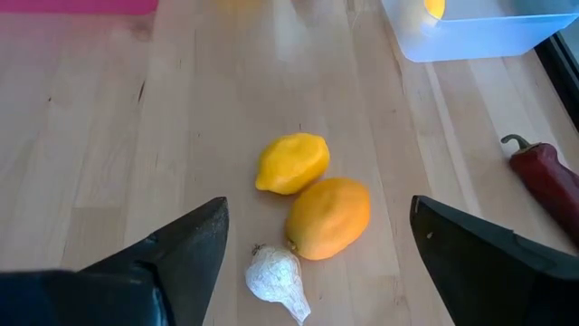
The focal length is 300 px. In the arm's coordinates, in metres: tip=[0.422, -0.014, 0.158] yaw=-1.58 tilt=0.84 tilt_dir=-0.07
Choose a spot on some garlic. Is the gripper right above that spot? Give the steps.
Garlic: pixel (274, 272)
Going straight down, the gripper lands at: (291, 261)
Error right in the image ≈ -0.012 m
Error up in the image ≈ -0.008 m
Image right, in the arm's axes = (cos(yaw), sin(yaw)) = (cos(-1.58), sin(-1.58)) = (-0.009, -1.000)
Image up, in the arm's axes = (-sin(yaw), cos(yaw)) = (1.000, -0.009)
Move = error right × image right + error up × image up = -0.012 × (-0.009, -1.000) + (-0.008) × (1.000, -0.009) = (-0.008, 0.012) m
Target = tip + move = (0.422, -0.014) + (-0.008, 0.012) = (0.414, -0.002) m
Length of the move = √((-0.008)² + 0.012²) = 0.014 m
Lined up (within 0.02 m)? 0.014 < 0.02, so yes
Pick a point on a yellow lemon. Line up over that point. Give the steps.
Yellow lemon: pixel (294, 158)
Going straight down, the gripper lands at: (291, 261)
Error right in the image ≈ 0.002 m
Error up in the image ≈ 0.079 m
Image right, in the arm's axes = (cos(yaw), sin(yaw)) = (cos(-1.58), sin(-1.58)) = (-0.009, -1.000)
Image up, in the arm's axes = (-sin(yaw), cos(yaw)) = (1.000, -0.009)
Move = error right × image right + error up × image up = 0.002 × (-0.009, -1.000) + 0.079 × (1.000, -0.009) = (0.079, -0.003) m
Target = tip + move = (0.422, -0.014) + (0.079, -0.003) = (0.501, -0.017) m
Length of the move = √(0.079² + (-0.003)²) = 0.079 m
Lined up already (within 0.02 m)? 0.079 ≥ 0.02, so no
